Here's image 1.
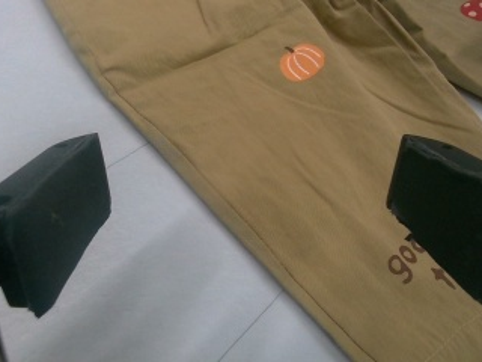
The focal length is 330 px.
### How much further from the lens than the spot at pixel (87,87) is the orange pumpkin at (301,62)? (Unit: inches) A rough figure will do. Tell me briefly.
That's about 1 inch.

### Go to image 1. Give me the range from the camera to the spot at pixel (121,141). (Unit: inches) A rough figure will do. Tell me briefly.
Somewhere near 6 inches.

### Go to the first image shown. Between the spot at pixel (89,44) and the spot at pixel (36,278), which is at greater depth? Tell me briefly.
My answer is the spot at pixel (89,44).

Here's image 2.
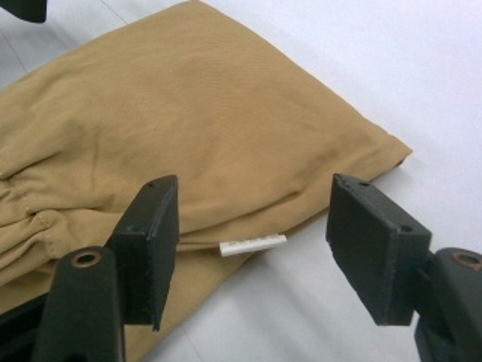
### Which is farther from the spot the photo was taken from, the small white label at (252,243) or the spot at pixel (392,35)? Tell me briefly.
The more distant is the spot at pixel (392,35).

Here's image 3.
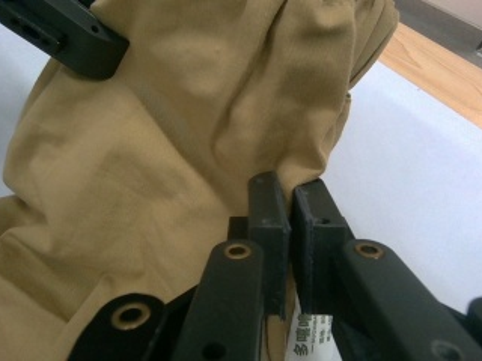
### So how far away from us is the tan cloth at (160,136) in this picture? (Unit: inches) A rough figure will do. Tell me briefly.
Roughly 4 inches.

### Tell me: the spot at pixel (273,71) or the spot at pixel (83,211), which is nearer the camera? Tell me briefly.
Pretty sure it's the spot at pixel (273,71).

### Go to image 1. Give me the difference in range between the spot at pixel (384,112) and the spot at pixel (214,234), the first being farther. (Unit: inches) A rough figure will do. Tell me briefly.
Close to 2 inches.

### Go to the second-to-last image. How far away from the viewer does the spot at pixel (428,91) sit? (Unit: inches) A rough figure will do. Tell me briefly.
Roughly 8 inches from the viewpoint.

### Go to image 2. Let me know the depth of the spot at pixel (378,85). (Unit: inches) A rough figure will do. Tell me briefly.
It's roughly 8 inches from the lens.

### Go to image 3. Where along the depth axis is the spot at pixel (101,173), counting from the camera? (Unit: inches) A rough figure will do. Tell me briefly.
Looks like 4 inches.

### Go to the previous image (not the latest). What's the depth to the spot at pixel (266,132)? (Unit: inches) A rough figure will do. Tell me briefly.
Close to 7 inches.

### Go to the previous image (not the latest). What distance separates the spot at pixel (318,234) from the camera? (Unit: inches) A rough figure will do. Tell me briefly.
Looks like 6 inches.

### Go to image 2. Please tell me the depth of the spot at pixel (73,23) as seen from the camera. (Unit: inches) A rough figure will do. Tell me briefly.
About 11 inches from the camera.

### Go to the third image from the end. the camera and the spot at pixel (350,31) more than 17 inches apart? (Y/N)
N

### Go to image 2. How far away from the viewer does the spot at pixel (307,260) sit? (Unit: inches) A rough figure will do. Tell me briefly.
Around 6 inches.

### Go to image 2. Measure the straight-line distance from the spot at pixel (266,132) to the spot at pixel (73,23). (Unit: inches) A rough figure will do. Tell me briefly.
Just about 9 inches.

